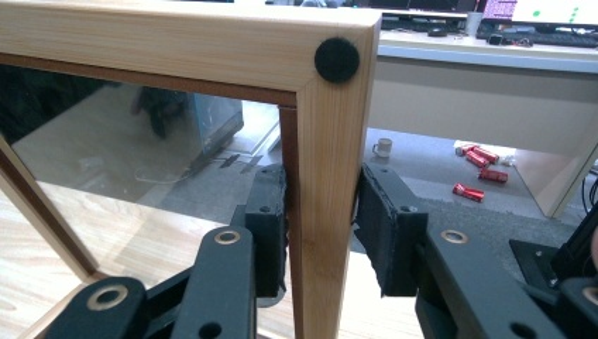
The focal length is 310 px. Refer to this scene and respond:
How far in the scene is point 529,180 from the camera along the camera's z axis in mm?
1639

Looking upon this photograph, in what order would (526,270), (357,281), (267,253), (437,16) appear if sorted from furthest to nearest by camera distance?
(437,16), (526,270), (357,281), (267,253)

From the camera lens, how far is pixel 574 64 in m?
1.117

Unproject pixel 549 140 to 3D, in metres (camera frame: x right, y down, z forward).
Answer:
(1.070, -0.122, 1.296)

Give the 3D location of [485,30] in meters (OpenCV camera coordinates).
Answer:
(0.806, -0.597, 1.308)

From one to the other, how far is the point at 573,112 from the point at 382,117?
0.736 metres

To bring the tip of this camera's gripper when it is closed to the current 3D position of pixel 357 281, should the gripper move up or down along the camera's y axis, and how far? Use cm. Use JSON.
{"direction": "down", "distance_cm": 12.7}

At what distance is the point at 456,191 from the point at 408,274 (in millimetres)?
1725

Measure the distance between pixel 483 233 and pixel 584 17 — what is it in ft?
3.336

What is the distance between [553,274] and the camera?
113.4cm

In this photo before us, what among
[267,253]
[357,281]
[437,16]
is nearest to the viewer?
[267,253]

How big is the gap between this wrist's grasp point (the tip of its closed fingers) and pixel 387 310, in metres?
0.280

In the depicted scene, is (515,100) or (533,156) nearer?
(515,100)

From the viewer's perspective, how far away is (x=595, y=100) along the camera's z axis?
46.29 inches

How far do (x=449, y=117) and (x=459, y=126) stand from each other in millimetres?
60

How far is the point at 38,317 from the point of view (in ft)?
1.054

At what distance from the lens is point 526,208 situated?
4.925 ft

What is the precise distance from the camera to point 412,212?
74 mm

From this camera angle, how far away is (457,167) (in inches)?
70.67

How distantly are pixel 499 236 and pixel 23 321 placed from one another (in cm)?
155.4

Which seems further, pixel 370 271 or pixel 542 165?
pixel 542 165

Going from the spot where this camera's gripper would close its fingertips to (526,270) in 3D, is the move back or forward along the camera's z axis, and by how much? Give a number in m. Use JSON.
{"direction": "forward", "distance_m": 1.041}

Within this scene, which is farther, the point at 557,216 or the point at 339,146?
the point at 557,216

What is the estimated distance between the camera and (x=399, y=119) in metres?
1.429

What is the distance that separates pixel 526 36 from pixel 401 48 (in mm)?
551

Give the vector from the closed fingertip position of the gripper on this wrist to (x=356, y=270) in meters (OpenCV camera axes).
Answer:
(0.062, 0.118, 0.265)

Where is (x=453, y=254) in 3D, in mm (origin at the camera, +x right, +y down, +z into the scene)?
(32, 18, 64)
